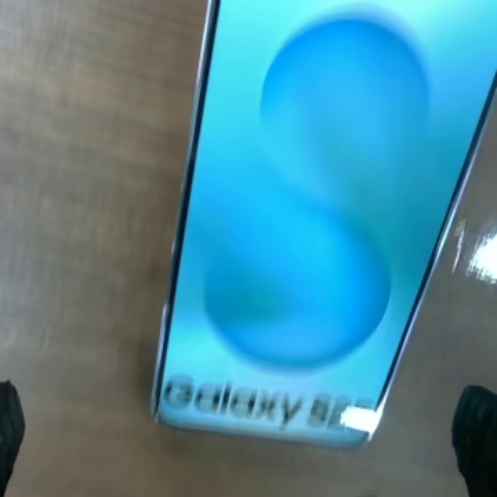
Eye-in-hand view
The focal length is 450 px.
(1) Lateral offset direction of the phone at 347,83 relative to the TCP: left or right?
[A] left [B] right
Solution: B
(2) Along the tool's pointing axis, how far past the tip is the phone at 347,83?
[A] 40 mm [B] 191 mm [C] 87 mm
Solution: A
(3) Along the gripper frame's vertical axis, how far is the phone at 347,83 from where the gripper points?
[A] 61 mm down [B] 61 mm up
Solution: B
